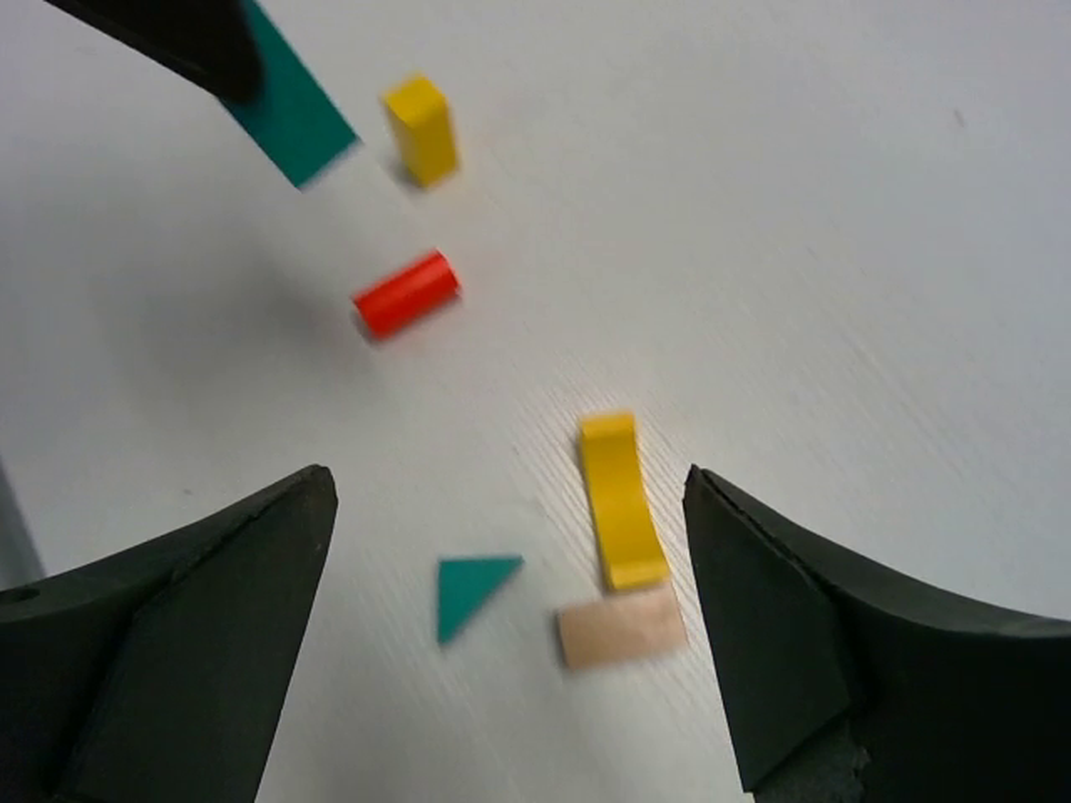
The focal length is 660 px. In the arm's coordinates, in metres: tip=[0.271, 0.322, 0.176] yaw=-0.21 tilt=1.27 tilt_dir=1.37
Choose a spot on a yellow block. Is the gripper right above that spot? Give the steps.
Yellow block: at (633, 561)
Where the gripper would land: (532, 577)
Gap right in the picture: about 0.043 m
Gap up in the picture: about 0.004 m
Picture right, in the arm's axes = (cos(yaw), sin(yaw)) = (cos(-0.21), sin(-0.21)) = (0.978, -0.208)
Picture up, in the arm's axes = (-sin(yaw), cos(yaw)) = (0.208, 0.978)
Move = gap right * picture right + gap up * picture up = 0.043 * (0.978, -0.208) + 0.004 * (0.208, 0.978) = (0.043, -0.005) m
Goal = tip + move = (0.271, 0.322) + (0.043, -0.005) = (0.314, 0.317) m
Length of the move = sqrt(0.043^2 + (-0.005)^2) = 0.043 m
Lined up (within 0.02 m)? 0.043 >= 0.02, so no
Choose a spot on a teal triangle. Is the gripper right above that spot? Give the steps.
Teal triangle: at (471, 581)
Where the gripper would land: (532, 577)
Gap right in the picture: about -0.024 m
Gap up in the picture: about -0.005 m
Picture right, in the arm's axes = (cos(yaw), sin(yaw)) = (cos(-0.21), sin(-0.21)) = (0.978, -0.208)
Picture up, in the arm's axes = (-sin(yaw), cos(yaw)) = (0.208, 0.978)
Move = gap right * picture right + gap up * picture up = -0.024 * (0.978, -0.208) + (-0.005) * (0.208, 0.978) = (-0.025, 0.000) m
Goal = tip + move = (0.271, 0.322) + (-0.025, 0.000) = (0.246, 0.322) m
Length of the move = sqrt((-0.025)^2 + 0.000^2) = 0.025 m
Lined up (within 0.02 m)? 0.025 >= 0.02, so no
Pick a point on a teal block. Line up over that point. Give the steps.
Teal block: at (295, 124)
Where the gripper would land: (532, 577)
Gap right in the picture: about -0.065 m
Gap up in the picture: about 0.108 m
Picture right, in the arm's axes = (cos(yaw), sin(yaw)) = (cos(-0.21), sin(-0.21)) = (0.978, -0.208)
Picture up, in the arm's axes = (-sin(yaw), cos(yaw)) = (0.208, 0.978)
Move = gap right * picture right + gap up * picture up = -0.065 * (0.978, -0.208) + 0.108 * (0.208, 0.978) = (-0.041, 0.119) m
Goal = tip + move = (0.271, 0.322) + (-0.041, 0.119) = (0.230, 0.441) m
Length of the move = sqrt((-0.041)^2 + 0.119^2) = 0.126 m
Lined up before moving (within 0.02 m)? 0.126 >= 0.02, so no
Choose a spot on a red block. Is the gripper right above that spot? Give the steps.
Red block: at (422, 285)
Where the gripper would land: (532, 577)
Gap right in the picture: about -0.055 m
Gap up in the picture: about 0.137 m
Picture right, in the arm's axes = (cos(yaw), sin(yaw)) = (cos(-0.21), sin(-0.21)) = (0.978, -0.208)
Picture up, in the arm's axes = (-sin(yaw), cos(yaw)) = (0.208, 0.978)
Move = gap right * picture right + gap up * picture up = -0.055 * (0.978, -0.208) + 0.137 * (0.208, 0.978) = (-0.025, 0.145) m
Goal = tip + move = (0.271, 0.322) + (-0.025, 0.145) = (0.246, 0.467) m
Length of the move = sqrt((-0.025)^2 + 0.145^2) = 0.147 m
Lined up (within 0.02 m)? 0.147 >= 0.02, so no
